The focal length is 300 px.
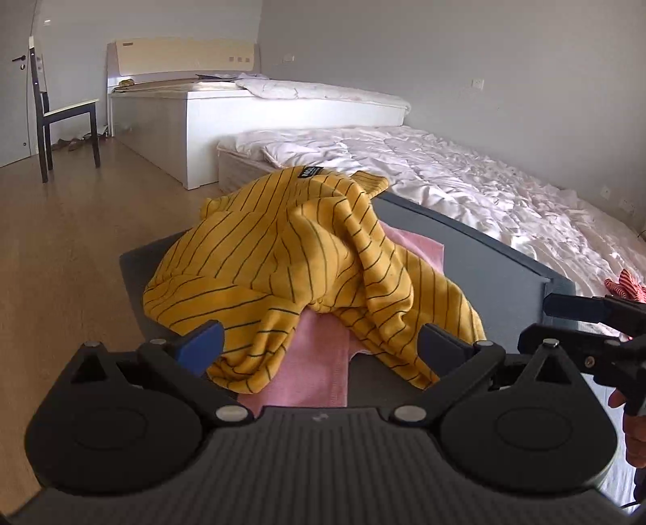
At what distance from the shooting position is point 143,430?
4.7 cm

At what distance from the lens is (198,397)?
0.063 meters

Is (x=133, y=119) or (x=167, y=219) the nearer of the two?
(x=167, y=219)

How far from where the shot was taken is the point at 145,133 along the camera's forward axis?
5.434 ft

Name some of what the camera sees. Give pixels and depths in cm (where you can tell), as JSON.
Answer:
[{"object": "pink cloth", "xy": [311, 372], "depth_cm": 27.4}, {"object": "dark grey table", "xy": [477, 250], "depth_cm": 52.0}, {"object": "dark chair", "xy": [61, 117]}]

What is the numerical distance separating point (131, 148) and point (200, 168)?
1254 millimetres

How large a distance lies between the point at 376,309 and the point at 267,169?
3.043 feet

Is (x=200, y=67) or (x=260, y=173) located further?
(x=200, y=67)

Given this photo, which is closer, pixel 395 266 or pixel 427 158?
pixel 395 266

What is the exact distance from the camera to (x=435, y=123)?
2.223 meters

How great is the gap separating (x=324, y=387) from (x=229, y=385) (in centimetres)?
9.3

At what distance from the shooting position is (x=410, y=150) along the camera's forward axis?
1602 millimetres

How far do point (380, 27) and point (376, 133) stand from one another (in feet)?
4.663

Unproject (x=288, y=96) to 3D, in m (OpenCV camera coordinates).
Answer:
(-0.182, -0.816, 1.405)

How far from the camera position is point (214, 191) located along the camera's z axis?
1.411 metres

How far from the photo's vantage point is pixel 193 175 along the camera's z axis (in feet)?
4.513

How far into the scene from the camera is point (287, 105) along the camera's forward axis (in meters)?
1.436

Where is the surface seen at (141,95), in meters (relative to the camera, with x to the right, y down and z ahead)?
(-1.211, -1.053, 1.518)
